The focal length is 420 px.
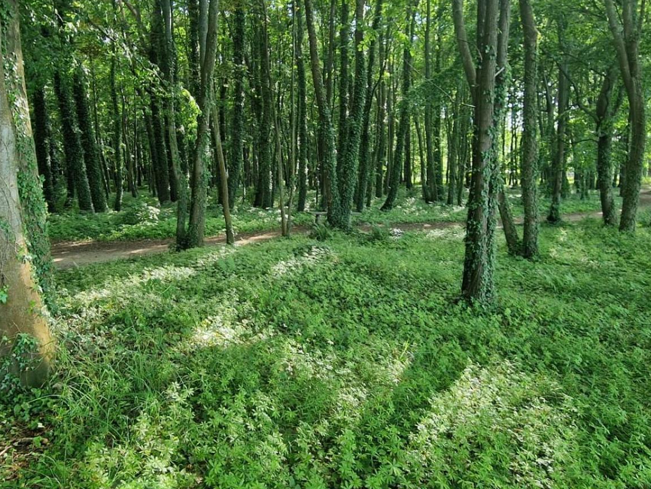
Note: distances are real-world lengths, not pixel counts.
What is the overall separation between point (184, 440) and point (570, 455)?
11.4 feet

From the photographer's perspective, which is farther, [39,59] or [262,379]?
[39,59]

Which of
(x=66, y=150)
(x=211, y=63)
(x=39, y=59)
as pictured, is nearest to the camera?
(x=39, y=59)

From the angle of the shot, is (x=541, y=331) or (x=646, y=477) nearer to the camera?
(x=646, y=477)

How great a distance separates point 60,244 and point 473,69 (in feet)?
38.6

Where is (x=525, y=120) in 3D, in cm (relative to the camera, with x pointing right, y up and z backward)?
(526, 333, -1144)

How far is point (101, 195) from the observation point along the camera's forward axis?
15.8 metres

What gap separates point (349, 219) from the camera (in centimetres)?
1382

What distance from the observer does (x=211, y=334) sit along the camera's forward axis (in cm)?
533

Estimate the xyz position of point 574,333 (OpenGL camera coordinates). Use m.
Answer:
(3.77, -1.33, -6.94)

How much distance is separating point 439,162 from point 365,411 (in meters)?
30.0

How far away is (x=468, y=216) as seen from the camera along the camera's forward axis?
25.5 ft

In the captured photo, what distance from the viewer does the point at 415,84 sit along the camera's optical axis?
65.7 ft

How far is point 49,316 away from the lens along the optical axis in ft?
13.9

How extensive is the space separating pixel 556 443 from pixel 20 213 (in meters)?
5.41

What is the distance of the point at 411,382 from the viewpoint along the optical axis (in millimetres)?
5049

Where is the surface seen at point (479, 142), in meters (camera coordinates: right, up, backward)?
(2.60, 1.76, -7.32)

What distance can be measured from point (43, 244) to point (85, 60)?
6.66 meters

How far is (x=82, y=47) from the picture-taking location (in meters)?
8.35

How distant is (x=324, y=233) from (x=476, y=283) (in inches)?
217

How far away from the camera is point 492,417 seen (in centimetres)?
459

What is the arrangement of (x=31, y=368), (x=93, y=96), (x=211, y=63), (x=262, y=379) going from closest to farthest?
1. (x=31, y=368)
2. (x=262, y=379)
3. (x=211, y=63)
4. (x=93, y=96)

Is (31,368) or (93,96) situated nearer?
(31,368)
